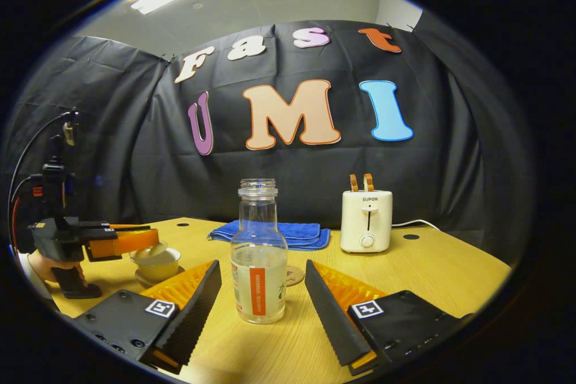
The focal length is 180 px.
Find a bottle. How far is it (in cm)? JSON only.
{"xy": [258, 239], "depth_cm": 16.0}
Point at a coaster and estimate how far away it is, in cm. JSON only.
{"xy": [296, 274], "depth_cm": 30.7}
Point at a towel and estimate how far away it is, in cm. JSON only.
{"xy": [308, 238], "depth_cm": 50.3}
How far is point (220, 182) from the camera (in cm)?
80.0
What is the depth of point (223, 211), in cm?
80.8
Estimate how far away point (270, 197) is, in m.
0.171
